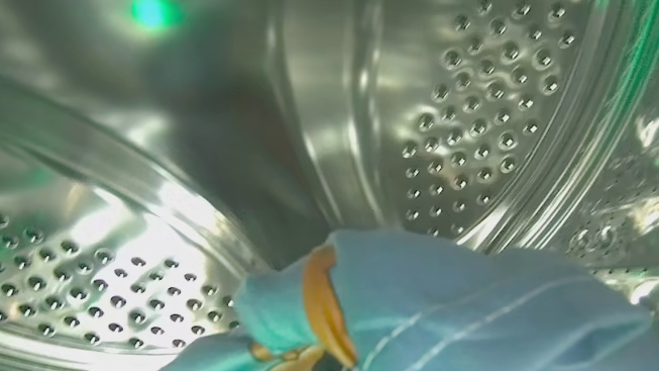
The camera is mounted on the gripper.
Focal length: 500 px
> How far is the point at (443, 180) from me, looking through this camera, in inches? No need to be exact.
11 inches
> How far is the steel drum located at (490, 37) from me, looking through this camera, in inches? No need to be exact.
10 inches
> How far is the point at (138, 362) from me, looking through this camera, in inches? No need to be exact.
12 inches
> How far is the point at (115, 370) from me, looking through this camera, in inches? No need to be exact.
12 inches
> How far is the point at (516, 32) from me, looking through this camera, in inches? No need to be exact.
10 inches
> How far is the point at (407, 51) from me, looking through this camera, in inches? No need to be exact.
10 inches
> How far back from the lens is the point at (614, 14), in inches? No need to be exact.
10 inches
